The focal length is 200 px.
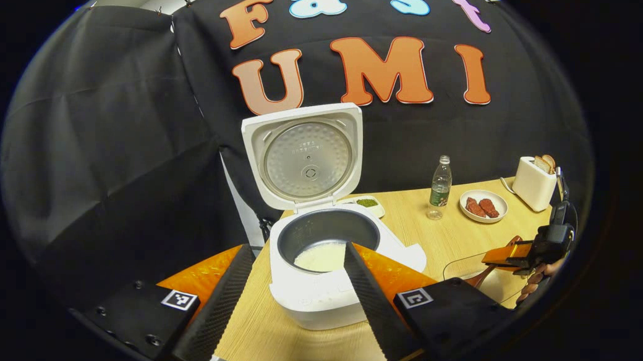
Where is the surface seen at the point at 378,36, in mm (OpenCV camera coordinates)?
(240, -597, 527)

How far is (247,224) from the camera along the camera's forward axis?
1.216 meters

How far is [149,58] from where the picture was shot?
44.4 cm

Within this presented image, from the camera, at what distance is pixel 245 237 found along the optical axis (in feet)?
3.897

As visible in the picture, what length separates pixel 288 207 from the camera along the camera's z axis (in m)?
0.486

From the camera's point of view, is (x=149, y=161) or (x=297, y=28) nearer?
(x=149, y=161)

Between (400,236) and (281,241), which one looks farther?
(400,236)

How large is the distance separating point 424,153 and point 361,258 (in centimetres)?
74.8

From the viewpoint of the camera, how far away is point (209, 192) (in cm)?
85.6

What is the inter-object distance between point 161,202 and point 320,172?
0.591 meters

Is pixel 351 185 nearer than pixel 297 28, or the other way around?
pixel 351 185

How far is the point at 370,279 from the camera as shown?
0.098m

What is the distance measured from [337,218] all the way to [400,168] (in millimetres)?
451

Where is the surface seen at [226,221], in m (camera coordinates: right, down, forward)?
(-0.528, 0.272, 1.005)

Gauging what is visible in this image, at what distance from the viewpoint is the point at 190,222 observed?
0.700m

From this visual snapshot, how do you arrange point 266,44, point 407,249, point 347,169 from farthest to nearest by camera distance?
1. point 266,44
2. point 347,169
3. point 407,249

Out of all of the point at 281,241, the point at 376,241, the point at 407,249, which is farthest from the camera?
the point at 281,241

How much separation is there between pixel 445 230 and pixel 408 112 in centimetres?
49.4

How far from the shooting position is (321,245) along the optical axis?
1.658 feet

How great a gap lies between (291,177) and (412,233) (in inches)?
16.35

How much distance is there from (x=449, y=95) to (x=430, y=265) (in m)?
0.671

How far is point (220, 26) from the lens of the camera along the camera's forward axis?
0.587 metres

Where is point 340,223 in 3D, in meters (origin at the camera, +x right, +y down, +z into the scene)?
(0.051, 0.124, 0.487)
